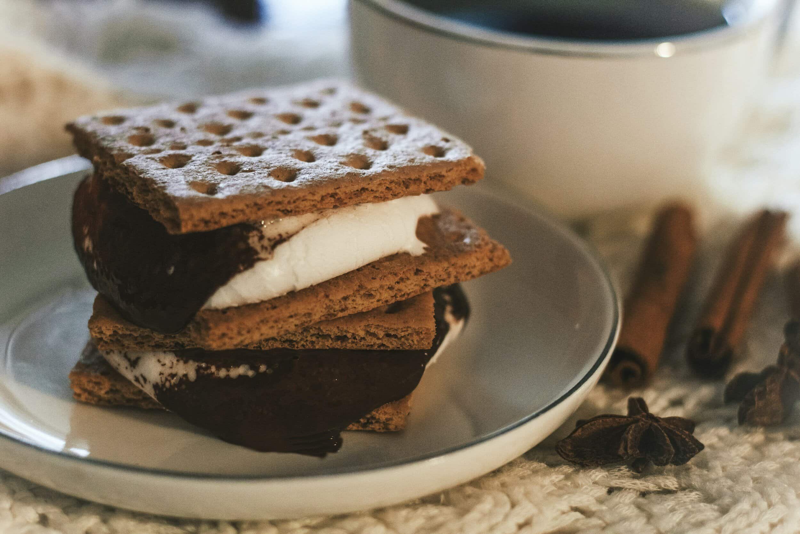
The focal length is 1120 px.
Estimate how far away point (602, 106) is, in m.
0.239
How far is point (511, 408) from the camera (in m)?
0.192
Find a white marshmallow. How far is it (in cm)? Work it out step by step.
Position in the image: (326, 248)
Edge pixels: (203, 306), (435, 205)
Apparent size = √((435 - 203)² + (306 - 205)²) = 253 px
Real size ≈ 4.3 cm
Depth = focal length · real size / apparent size = 1120 · 4.3 / 253 = 19.0 cm
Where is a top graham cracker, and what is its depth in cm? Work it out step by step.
Position in the image: (271, 154)
Edge pixels: (85, 157), (473, 154)
Apparent size = √((473 - 85)² + (157 - 154)²) = 388 px
Real size ≈ 6.8 cm
Depth = focal length · real size / apparent size = 1120 · 6.8 / 388 = 19.6 cm
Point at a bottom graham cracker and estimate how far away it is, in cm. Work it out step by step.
Position in the image: (127, 394)
Edge pixels: (69, 379), (405, 420)
Apparent size = √((405 - 69)² + (420 - 379)²) = 338 px
Real size ≈ 5.7 cm
Depth = focal length · real size / apparent size = 1120 · 5.7 / 338 = 18.9 cm
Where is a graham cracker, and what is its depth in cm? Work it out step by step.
Position in the image: (351, 286)
Edge pixels: (92, 334), (501, 245)
Apparent size = √((501 - 92)² + (334 - 245)²) = 419 px
Real size ≈ 7.2 cm
Depth = focal length · real size / apparent size = 1120 · 7.2 / 419 = 19.2 cm
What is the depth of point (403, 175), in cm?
18.9
